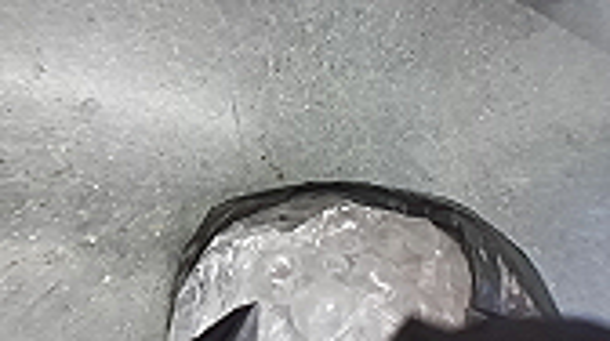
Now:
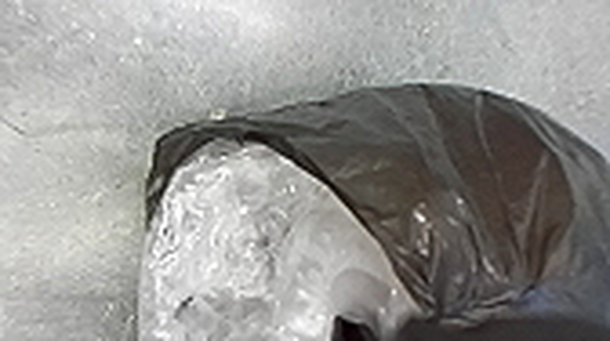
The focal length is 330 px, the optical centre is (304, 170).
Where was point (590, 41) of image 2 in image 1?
[498, 149]
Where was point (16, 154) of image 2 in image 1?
out of view
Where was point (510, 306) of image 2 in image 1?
out of view
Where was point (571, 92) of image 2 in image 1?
[497, 193]
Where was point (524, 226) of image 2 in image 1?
out of view
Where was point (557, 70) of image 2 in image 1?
[478, 180]
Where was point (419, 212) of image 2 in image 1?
out of view
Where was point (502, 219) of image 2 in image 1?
out of view
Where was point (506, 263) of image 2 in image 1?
out of view
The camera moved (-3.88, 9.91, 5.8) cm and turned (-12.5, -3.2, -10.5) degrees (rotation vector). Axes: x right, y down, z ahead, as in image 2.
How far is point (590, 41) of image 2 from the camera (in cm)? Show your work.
In image 1: (498, 149)
Lens distortion: small
Without the rotation = (498, 149) rotated by (12.5, 3.2, 10.5) degrees = (537, 113)
Disparity in y = 113 − 41 = 72 px
Pixels from centre = 113 − 170 = -57 px
Depth = (focal length × move down − pixels from centre × move ahead) ÷ disparity = (330 × 9.91 − (-57) × 5.8) ÷ 72 = (3270.3 − (-330.6)) ÷ 72 = 3600.9 ÷ 72 = 50.0 cm
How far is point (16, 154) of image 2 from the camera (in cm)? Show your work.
In image 1: out of view, so can't triangulate
Estimated depth ≈ 22.3 cm
